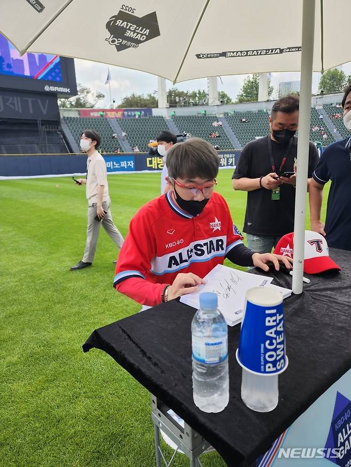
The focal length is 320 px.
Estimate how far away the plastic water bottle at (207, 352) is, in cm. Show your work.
Opposite edges: (209, 291), (211, 413)
Actual size ≈ 35.6 cm
Size in pixels = √((211 - 209)² + (413 - 291)²) = 122 px
Distance from the camera = focal length · actual size / size in pixels = 320 · 35.6 / 122 = 93.4 cm
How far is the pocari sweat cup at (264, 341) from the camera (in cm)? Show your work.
Opposite edges: (256, 287), (266, 412)
Actual size ≈ 34.0 cm
Size in pixels = √((266 - 256)² + (412 - 287)²) = 125 px
Distance from the camera = focal length · actual size / size in pixels = 320 · 34.0 / 125 = 87.0 cm
